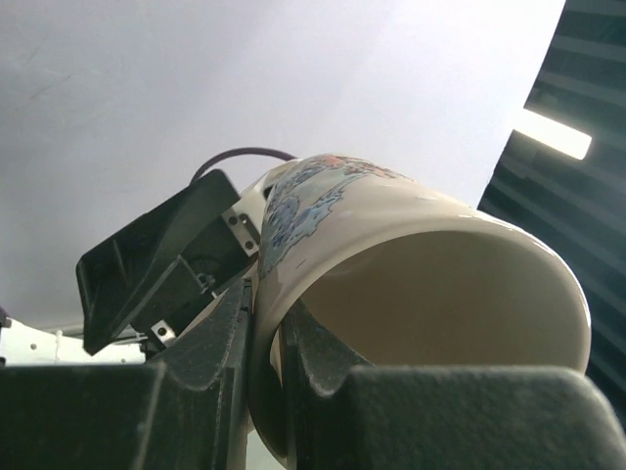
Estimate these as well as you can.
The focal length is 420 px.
Query: is the camera less than 100 centimeters away from pixel [32, 185]
Answer yes or no.
Result: Yes.
Query: The wall @ [335, 78] further away than pixel [344, 428]? Answer yes or no.
Result: Yes.
Query: How far is pixel [382, 42] from me, looking through this camera?
Result: 62.7 centimeters.
Query: Distance of pixel [381, 438] from the lens?
Result: 3.1 centimeters.
Query: need distance the wall @ [335, 78] to pixel [32, 185]
Result: 48.4 centimeters.
